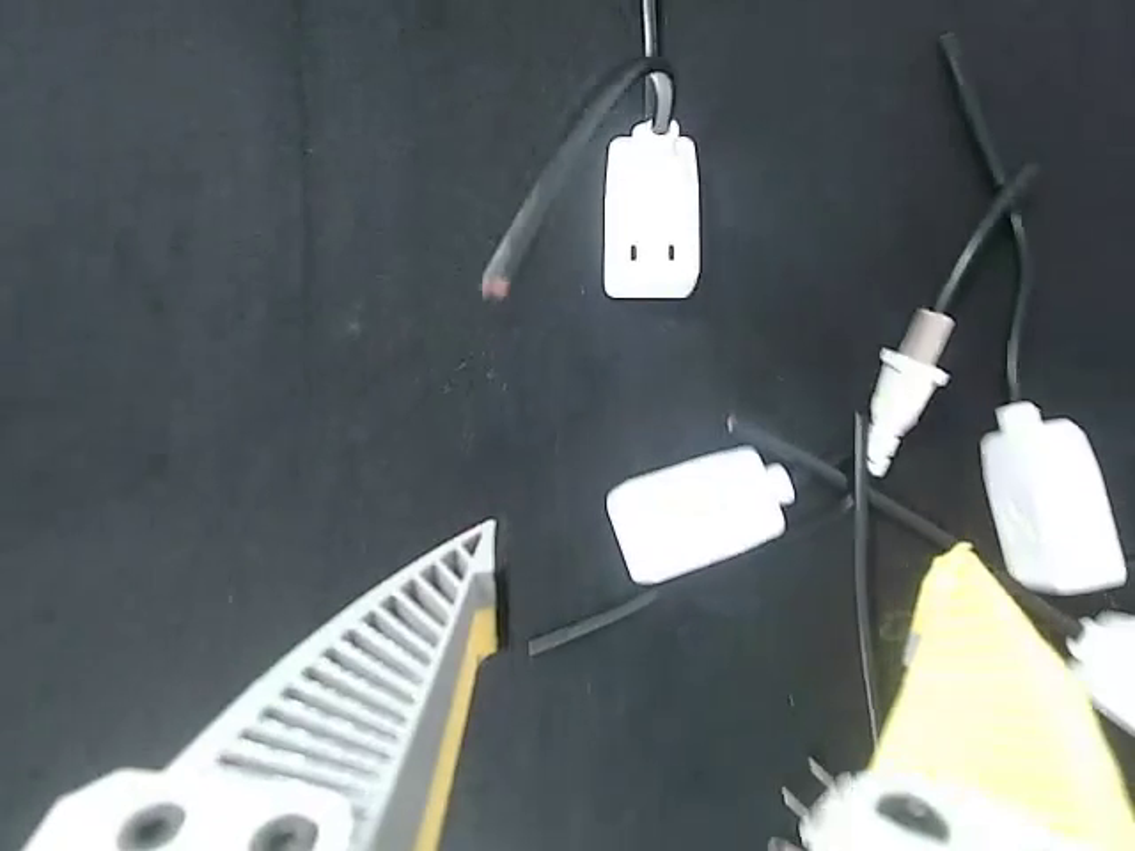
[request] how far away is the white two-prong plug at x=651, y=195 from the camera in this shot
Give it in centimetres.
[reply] 24.1 centimetres
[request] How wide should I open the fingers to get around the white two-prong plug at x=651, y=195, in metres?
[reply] 0.028 metres
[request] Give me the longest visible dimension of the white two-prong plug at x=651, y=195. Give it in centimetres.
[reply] 5.1 centimetres
